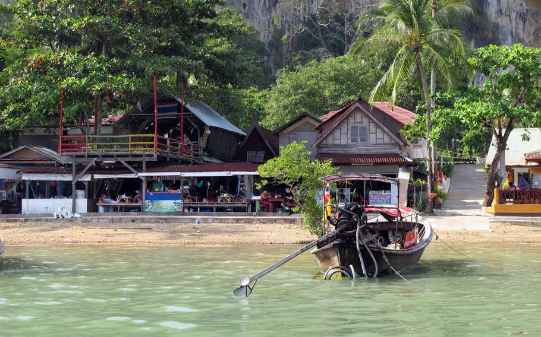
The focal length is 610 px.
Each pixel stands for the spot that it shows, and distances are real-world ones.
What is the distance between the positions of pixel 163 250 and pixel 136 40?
42.7 feet

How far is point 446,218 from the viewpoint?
25781mm

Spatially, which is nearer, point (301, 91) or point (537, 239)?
point (537, 239)

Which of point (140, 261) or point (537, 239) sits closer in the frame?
point (140, 261)

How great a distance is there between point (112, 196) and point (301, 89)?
642 inches

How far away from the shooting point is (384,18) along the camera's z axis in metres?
27.2

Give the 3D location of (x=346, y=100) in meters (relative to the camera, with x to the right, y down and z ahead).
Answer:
(5.22, -4.65, 41.88)

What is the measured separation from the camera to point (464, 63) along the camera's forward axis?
25531 millimetres

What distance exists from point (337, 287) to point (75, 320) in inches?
216

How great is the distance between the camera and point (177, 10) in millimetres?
32688

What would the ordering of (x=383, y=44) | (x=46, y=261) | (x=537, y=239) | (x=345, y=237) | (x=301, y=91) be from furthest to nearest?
(x=301, y=91), (x=383, y=44), (x=537, y=239), (x=46, y=261), (x=345, y=237)

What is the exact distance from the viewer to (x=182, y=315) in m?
10.3

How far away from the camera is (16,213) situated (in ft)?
105

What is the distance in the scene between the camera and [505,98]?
25.4 m

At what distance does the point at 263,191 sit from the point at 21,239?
11028mm

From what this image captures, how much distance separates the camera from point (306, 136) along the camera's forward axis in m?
32.8

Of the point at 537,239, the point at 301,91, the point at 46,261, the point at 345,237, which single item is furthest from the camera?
the point at 301,91

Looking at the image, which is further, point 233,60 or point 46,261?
point 233,60

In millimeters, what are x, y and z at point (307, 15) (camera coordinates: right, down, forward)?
(3802, -15918, 63688)

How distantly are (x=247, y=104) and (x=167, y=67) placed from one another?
15.6 meters

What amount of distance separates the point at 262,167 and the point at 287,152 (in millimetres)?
1158

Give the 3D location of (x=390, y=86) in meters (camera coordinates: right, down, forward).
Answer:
(5.19, -3.54, 26.52)

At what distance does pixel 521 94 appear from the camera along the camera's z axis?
25094 mm
